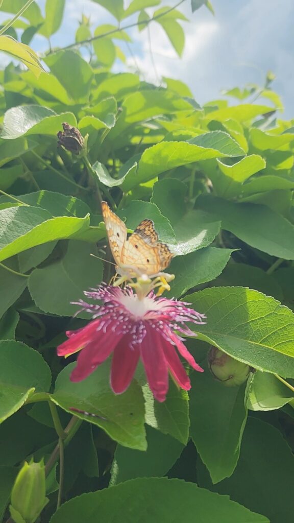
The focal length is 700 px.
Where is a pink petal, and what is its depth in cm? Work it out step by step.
Pixel: (154, 363)
Edge pixels: (148, 326), (162, 401)
Size in pixels = √((162 - 148)² + (401 - 326)²) = 76 px
Actual size ≈ 3.8 cm
Distance from the camera = focal length × actual size / size in pixels = 700 × 3.8 / 76 = 35.0 cm
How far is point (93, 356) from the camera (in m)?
0.342
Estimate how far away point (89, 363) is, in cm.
34.1
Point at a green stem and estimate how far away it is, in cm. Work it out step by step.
Pixel: (60, 472)
Edge pixels: (56, 509), (62, 438)
Size in pixels = √((62 - 56)² + (509 - 438)²) = 71 px
Actual size ≈ 3.8 cm
Distance from the camera = focal length × actual size / size in pixels = 700 × 3.8 / 71 = 37.5 cm
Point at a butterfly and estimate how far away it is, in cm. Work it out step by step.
Pixel: (135, 246)
Edge pixels: (101, 208), (162, 270)
Size in pixels = √((162 - 101)² + (270 - 208)²) = 87 px
Actual size ≈ 4.6 cm
Distance from the camera = focal length × actual size / size in pixels = 700 × 4.6 / 87 = 37.0 cm
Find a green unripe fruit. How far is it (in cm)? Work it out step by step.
Pixel: (227, 368)
Edge pixels: (208, 354), (245, 380)
Size in pixels = √((245 - 208)² + (380 - 354)²) = 45 px
Actual size ≈ 2.6 cm
Distance from the camera = focal length × actual size / size in pixels = 700 × 2.6 / 45 = 40.4 cm
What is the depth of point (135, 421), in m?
0.337
